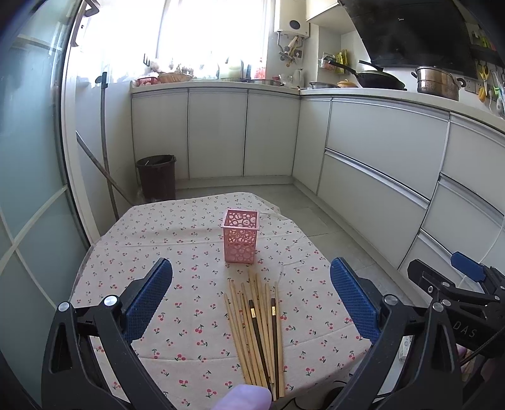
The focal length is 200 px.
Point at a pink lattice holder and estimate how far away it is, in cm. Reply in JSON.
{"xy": [235, 232], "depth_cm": 39.2}
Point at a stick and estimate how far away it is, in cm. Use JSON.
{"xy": [239, 348], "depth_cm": 24.9}
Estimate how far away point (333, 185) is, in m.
1.054
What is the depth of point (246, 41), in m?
1.422
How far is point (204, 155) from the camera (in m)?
1.305
